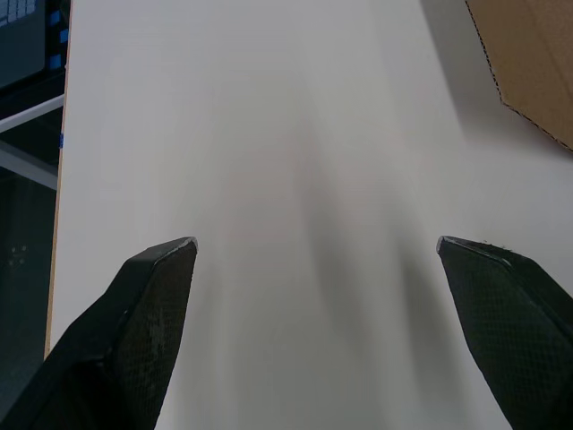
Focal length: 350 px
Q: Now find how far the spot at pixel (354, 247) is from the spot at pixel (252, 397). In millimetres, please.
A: The distance is about 66 mm.
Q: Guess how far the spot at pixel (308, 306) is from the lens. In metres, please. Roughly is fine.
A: Roughly 0.13 m.
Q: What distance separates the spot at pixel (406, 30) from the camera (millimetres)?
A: The spot at pixel (406, 30) sits about 166 mm away.
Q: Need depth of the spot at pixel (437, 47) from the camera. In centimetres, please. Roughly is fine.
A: Roughly 16 cm.
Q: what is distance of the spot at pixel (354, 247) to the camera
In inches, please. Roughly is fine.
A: The camera is 5 in from the spot at pixel (354, 247).
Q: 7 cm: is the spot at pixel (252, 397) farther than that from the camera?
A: Yes
